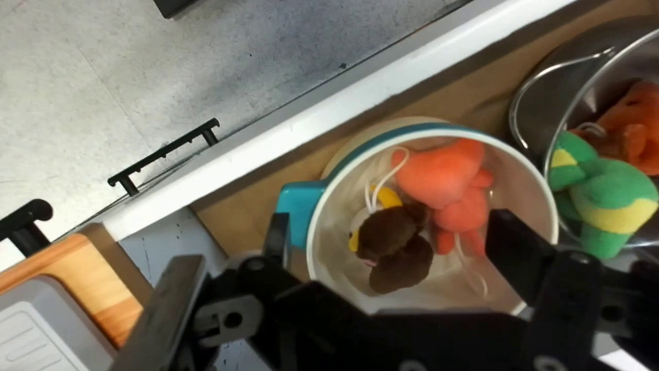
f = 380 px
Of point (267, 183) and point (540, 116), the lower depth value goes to point (540, 116).
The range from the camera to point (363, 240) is 22 cm.
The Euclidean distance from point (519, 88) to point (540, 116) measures 3 cm.
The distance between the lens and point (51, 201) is 78 cm.
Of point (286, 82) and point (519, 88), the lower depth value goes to point (519, 88).
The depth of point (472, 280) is 23 cm.
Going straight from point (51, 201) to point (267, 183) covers 76 cm.
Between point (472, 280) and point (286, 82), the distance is 55 cm.
